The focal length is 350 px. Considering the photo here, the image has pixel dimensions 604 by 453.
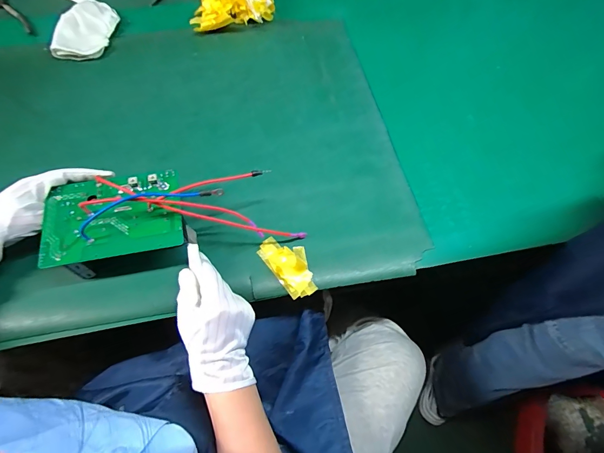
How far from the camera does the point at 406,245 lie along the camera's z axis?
0.485 m

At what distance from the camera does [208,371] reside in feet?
1.247

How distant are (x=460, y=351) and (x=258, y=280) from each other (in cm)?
60.0

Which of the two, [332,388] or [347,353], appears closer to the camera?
[332,388]

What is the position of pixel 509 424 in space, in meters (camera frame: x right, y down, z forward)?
(0.544, 0.520, 0.927)

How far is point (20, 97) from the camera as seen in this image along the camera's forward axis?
56.5cm

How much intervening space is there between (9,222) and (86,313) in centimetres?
13.3

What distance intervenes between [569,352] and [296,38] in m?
0.661

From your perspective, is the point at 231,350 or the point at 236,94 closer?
the point at 231,350

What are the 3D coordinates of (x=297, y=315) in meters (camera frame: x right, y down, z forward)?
(-0.007, 0.130, 0.516)

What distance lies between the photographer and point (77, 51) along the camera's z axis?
577 millimetres

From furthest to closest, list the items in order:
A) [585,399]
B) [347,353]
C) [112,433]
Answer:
[585,399], [347,353], [112,433]

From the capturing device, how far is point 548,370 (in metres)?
0.588

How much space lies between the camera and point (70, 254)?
15.78 inches

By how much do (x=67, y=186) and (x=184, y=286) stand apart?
0.642 feet

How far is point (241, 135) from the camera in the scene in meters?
0.555

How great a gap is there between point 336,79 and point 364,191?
8.71 inches

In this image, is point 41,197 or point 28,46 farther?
point 28,46

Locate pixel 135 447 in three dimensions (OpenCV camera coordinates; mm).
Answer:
(-145, 193, 308)

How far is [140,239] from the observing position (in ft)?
1.362

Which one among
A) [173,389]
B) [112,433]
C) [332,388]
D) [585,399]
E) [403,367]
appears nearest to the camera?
[112,433]

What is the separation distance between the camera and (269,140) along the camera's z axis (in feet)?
1.816

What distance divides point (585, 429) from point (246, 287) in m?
1.152
